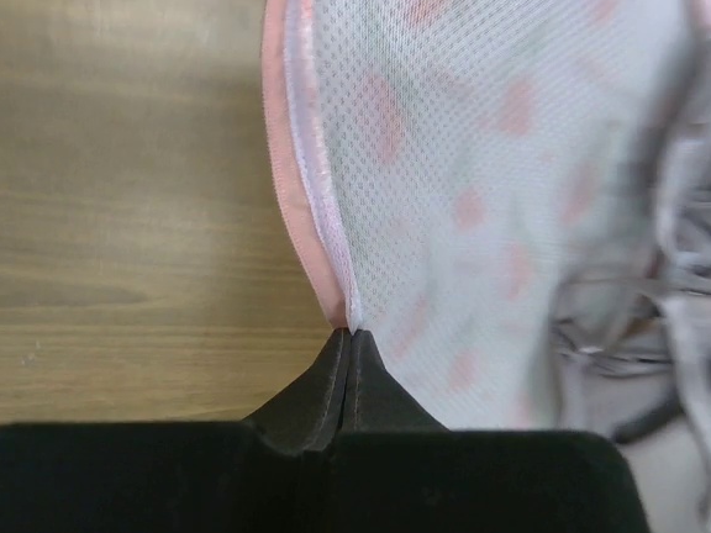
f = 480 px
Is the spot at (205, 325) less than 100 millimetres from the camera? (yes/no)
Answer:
no
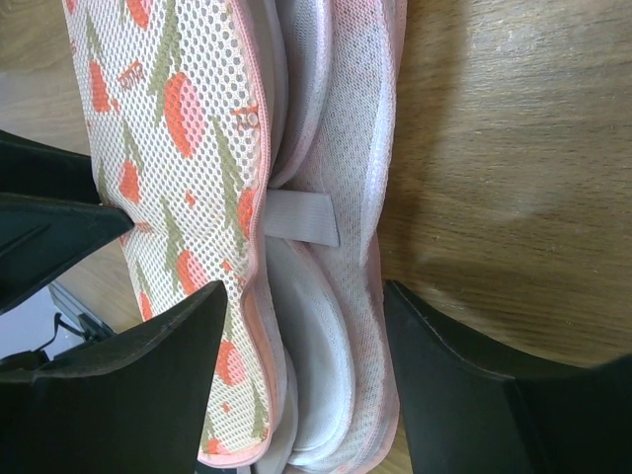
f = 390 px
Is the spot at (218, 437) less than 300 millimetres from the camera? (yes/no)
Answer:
yes
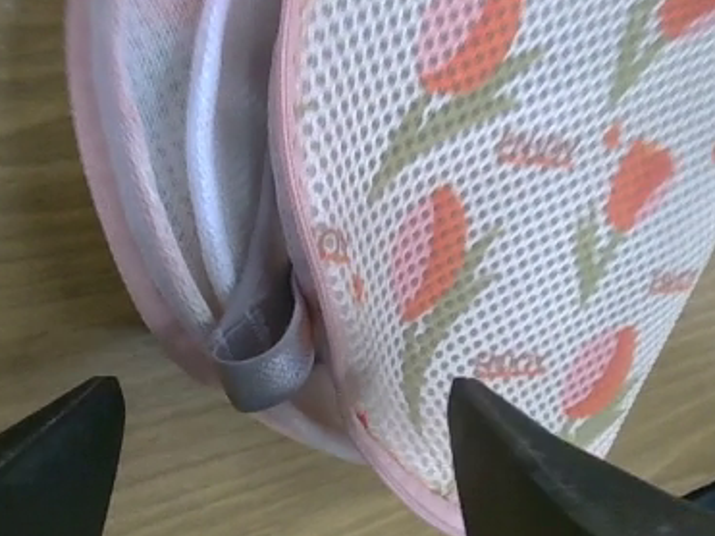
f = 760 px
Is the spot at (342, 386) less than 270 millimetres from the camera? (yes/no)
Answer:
yes
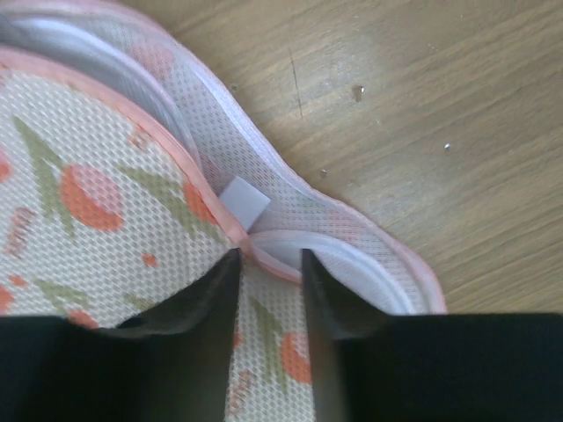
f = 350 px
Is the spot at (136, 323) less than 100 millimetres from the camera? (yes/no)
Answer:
yes
